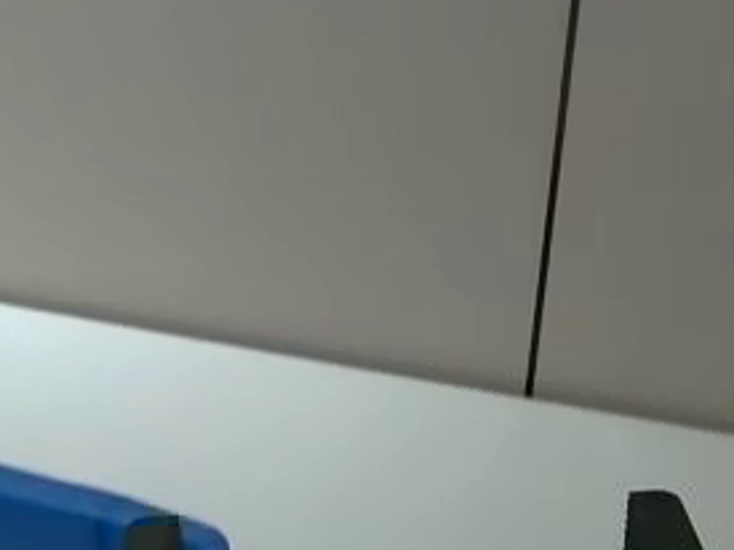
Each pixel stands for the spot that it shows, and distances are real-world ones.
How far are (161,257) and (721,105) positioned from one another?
0.32 m

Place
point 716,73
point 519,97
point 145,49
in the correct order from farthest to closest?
point 145,49 → point 519,97 → point 716,73

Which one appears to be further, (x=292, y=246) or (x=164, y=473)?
(x=292, y=246)

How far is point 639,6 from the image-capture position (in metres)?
0.48

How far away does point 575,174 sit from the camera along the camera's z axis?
1.702 feet

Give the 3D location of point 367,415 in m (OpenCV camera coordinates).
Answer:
(0.000, 0.074, 0.556)

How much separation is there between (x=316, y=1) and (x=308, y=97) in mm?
50

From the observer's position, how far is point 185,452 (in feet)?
1.73

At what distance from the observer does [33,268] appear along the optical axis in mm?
644

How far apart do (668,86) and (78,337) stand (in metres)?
0.36

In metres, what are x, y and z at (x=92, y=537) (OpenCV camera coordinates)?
(-0.099, 0.095, 0.381)

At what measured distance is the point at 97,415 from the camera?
0.55 m

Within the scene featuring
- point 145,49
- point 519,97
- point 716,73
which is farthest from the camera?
point 145,49

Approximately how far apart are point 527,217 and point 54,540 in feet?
0.91

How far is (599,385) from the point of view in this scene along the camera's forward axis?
1.856ft

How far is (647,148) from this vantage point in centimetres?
50.2

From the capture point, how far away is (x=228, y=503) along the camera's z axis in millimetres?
494

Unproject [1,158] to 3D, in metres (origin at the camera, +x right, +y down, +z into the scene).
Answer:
(-0.214, -0.068, 0.615)

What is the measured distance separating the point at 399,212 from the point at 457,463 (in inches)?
5.27

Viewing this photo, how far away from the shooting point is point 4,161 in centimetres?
61.6

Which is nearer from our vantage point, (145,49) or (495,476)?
(495,476)

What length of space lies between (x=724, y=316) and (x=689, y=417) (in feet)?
0.21
